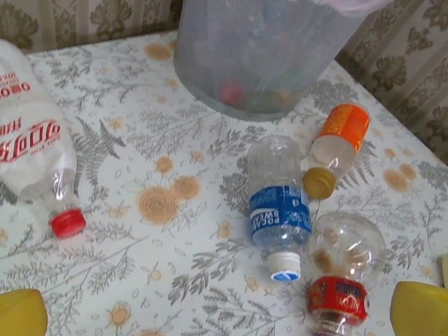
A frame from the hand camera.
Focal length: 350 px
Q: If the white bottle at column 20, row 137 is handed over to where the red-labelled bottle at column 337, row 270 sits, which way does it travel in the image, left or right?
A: right
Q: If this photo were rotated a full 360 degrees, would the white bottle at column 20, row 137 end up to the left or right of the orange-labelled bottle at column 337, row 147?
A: left
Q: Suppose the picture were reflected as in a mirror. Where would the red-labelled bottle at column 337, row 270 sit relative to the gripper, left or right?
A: left
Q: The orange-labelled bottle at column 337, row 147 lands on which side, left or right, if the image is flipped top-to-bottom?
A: right
